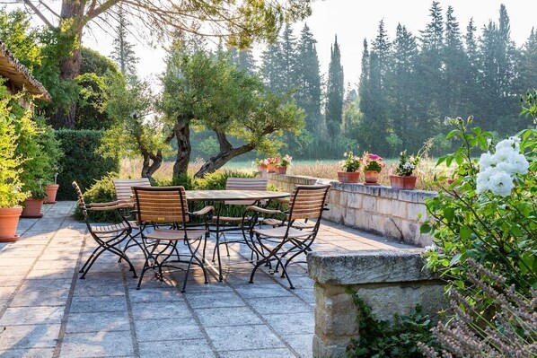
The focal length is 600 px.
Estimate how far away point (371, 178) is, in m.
8.781
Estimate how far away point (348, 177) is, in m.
9.414
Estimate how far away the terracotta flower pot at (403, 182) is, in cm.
784.8
